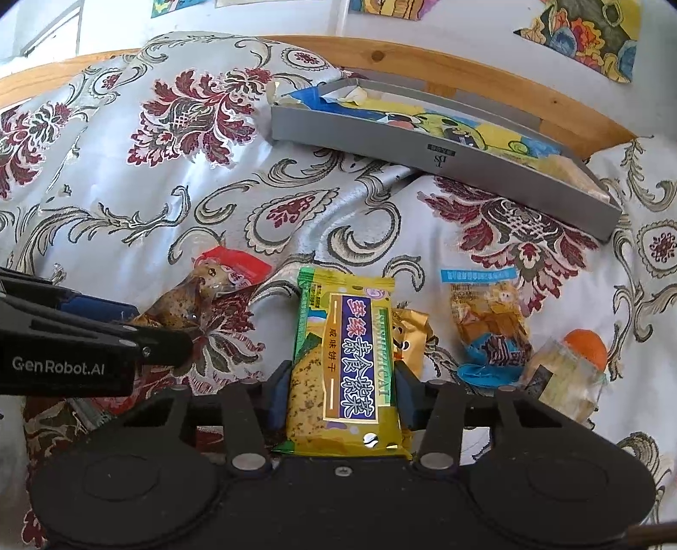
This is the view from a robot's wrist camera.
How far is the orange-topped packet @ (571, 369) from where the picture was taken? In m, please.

Its depth is about 0.135 meters.

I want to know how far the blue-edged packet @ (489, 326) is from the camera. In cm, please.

About 17.6 centimeters.

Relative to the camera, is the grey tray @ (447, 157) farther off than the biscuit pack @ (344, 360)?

yep

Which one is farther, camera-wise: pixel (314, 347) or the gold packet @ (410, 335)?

It's the gold packet @ (410, 335).

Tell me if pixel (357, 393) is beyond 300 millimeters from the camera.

nope

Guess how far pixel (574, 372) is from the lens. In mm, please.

It's about 132 millimeters away.

